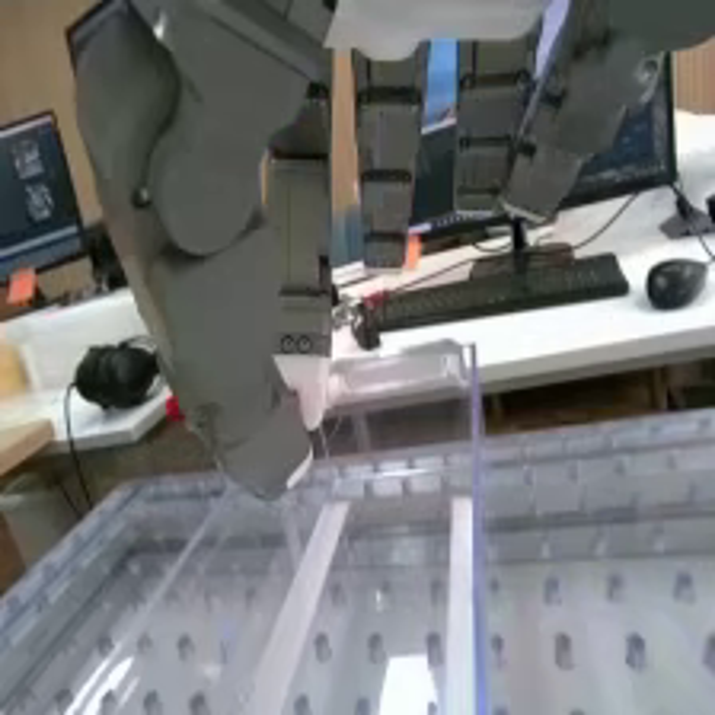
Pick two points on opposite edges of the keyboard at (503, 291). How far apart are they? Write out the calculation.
True span ≈ 41.0 cm
Edges: (373, 312), (619, 274)
Apparent span = √((619 - 373)² + (312 - 274)²) = 249 px
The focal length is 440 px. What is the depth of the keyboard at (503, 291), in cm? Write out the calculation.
Depth = focal length × true span / apparent span = 440 × 41.0 / 249 = 72.4 cm
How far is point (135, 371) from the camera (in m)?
0.76
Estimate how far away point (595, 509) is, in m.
0.22
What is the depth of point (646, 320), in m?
0.54
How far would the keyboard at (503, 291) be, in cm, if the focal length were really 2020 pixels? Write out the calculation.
Depth = focal length × true span / apparent span = 2020 × 41.0 / 249 = 332.6 cm
